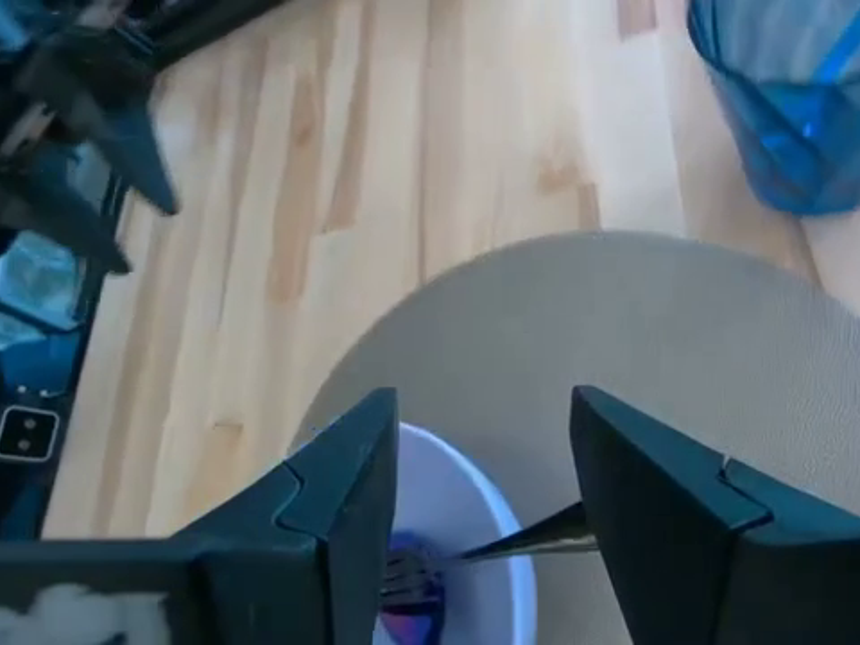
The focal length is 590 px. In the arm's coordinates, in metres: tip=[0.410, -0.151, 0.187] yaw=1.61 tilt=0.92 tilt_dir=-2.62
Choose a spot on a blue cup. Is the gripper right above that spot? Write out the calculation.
Blue cup: at (857, 86)
Going straight down, the gripper lands at: (690, 512)
Offset right in the image ≈ 0.088 m
Offset up in the image ≈ 0.114 m
Image right, in the arm's axes = (cos(yaw), sin(yaw)) = (cos(1.61), sin(1.61)) = (-0.039, 0.999)
Image up, in the arm's axes = (-sin(yaw), cos(yaw)) = (-0.999, -0.039)
Move = offset right * image right + offset up * image up = 0.088 * (-0.039, 0.999) + 0.114 * (-0.999, -0.039) = (-0.117, 0.083) m
New position = tip + move = (0.410, -0.151) + (-0.117, 0.083) = (0.293, -0.068) m
Length of the move = sqrt((-0.117)^2 + 0.083^2) = 0.143 m
Lined up (within 0.02 m)? 0.143 >= 0.02, so no
